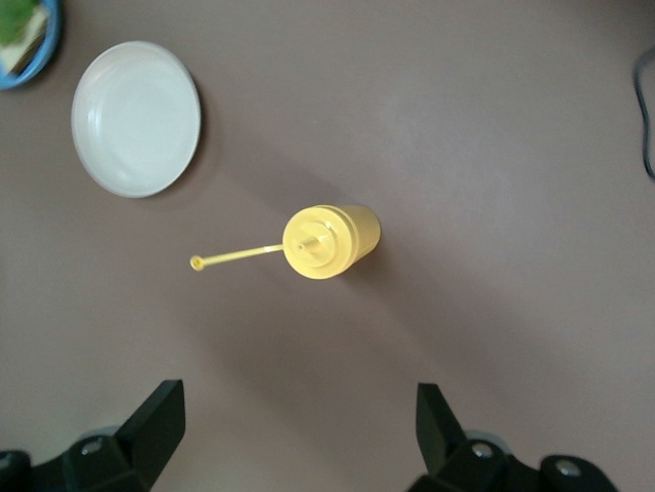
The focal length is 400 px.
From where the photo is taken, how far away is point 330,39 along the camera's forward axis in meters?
0.471

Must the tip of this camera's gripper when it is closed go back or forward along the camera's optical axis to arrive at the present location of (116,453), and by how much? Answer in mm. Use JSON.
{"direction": "back", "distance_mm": 57}

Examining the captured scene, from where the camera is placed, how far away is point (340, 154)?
48.3 centimetres

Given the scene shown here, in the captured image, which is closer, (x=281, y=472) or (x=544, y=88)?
(x=544, y=88)

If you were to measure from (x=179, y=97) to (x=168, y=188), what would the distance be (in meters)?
0.121

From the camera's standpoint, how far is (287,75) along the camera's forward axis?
0.489m

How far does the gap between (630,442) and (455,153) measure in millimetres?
376

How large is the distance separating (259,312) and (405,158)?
10.78 inches

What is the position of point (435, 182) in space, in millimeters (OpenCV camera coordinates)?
(122, -75, 459)

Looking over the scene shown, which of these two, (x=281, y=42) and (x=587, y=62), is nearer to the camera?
(x=587, y=62)

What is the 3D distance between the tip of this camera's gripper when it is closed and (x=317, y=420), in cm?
40.3

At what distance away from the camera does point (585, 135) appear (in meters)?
0.416

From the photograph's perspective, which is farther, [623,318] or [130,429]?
[623,318]

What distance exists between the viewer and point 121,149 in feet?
1.813

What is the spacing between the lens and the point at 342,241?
32.8 centimetres

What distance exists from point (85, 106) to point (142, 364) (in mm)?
379

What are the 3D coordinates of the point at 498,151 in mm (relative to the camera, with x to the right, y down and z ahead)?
(188, -107, 439)

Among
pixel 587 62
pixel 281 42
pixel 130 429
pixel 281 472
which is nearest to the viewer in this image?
pixel 130 429

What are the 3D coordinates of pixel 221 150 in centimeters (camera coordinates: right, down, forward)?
(-14.3, -12.8, 52.1)

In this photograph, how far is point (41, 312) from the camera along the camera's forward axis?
0.630 meters

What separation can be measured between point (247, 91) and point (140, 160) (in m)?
0.181

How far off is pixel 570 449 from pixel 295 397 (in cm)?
33.6

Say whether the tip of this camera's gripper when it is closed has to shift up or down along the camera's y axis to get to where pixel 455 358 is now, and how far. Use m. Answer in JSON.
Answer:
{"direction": "down", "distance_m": 0.073}

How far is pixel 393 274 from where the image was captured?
1.584 ft

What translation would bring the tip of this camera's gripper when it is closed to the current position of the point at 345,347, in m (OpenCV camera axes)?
(0.031, 0.069, 0.344)

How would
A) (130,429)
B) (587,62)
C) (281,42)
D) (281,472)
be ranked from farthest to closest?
1. (281,472)
2. (281,42)
3. (587,62)
4. (130,429)

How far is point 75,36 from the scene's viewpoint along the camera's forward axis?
558 mm
